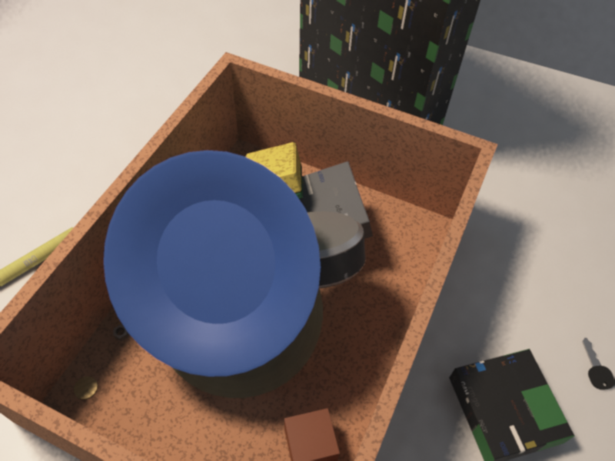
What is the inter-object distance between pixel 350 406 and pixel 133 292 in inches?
8.62

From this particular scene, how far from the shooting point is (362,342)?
22.20 inches

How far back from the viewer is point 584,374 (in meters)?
0.55

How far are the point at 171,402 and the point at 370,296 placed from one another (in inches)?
8.59

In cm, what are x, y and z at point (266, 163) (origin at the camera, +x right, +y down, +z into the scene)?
(-4.1, -6.7, 57.9)

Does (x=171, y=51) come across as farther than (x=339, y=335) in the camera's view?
Yes

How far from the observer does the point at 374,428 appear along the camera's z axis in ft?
1.32

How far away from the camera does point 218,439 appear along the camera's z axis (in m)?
0.51

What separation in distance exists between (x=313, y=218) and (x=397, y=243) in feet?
0.49

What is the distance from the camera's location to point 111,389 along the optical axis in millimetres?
531

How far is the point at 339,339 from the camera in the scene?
0.56 metres

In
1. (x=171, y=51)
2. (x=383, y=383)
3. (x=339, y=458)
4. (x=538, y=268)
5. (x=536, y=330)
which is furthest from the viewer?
(x=171, y=51)

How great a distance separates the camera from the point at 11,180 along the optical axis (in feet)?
2.20

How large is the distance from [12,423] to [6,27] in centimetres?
58.2

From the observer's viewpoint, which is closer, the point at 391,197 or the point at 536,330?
the point at 536,330

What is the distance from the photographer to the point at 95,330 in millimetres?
564

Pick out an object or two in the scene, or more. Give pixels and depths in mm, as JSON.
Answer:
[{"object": "key", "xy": [597, 369], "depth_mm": 553}, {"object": "plate", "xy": [211, 263], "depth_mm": 471}, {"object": "box", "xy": [510, 406], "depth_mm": 508}]

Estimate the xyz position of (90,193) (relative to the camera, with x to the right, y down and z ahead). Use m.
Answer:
(-0.248, -0.043, 0.662)
